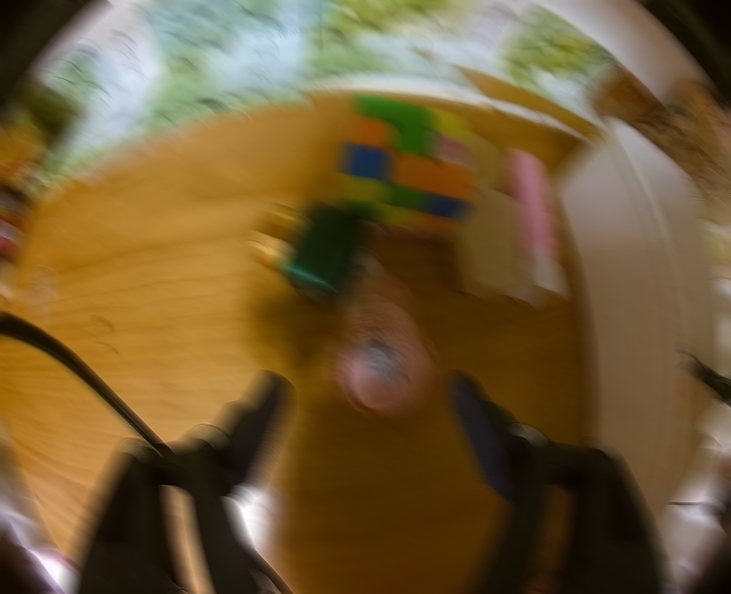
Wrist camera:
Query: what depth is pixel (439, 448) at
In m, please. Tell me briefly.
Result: Pixel (439, 448) lies at roughly 0.140 m from the camera.
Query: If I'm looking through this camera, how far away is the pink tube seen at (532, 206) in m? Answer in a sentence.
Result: The depth of the pink tube seen at (532, 206) is 0.147 m.
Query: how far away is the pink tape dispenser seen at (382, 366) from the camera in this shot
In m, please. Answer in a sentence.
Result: The scene depth at the pink tape dispenser seen at (382, 366) is 0.126 m.
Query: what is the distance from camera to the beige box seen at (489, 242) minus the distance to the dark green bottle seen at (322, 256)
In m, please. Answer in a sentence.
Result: How much farther the beige box seen at (489, 242) is than the dark green bottle seen at (322, 256) from the camera: 0.026 m.
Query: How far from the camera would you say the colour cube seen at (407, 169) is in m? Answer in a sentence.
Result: Measured from the camera, the colour cube seen at (407, 169) is 0.103 m away.
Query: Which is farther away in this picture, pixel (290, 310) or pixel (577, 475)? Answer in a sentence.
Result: As for pixel (290, 310) and pixel (577, 475), the farther away is pixel (290, 310).
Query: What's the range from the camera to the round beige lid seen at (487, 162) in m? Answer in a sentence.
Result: The round beige lid seen at (487, 162) is at a depth of 0.155 m.
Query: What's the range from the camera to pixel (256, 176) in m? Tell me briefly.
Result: Pixel (256, 176) lies at roughly 0.152 m from the camera.
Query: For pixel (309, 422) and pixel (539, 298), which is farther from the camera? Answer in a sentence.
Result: Of pixel (309, 422) and pixel (539, 298), the one farther from the camera is pixel (539, 298).
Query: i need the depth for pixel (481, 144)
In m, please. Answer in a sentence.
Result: Seen from the camera, pixel (481, 144) lies at a depth of 0.157 m.
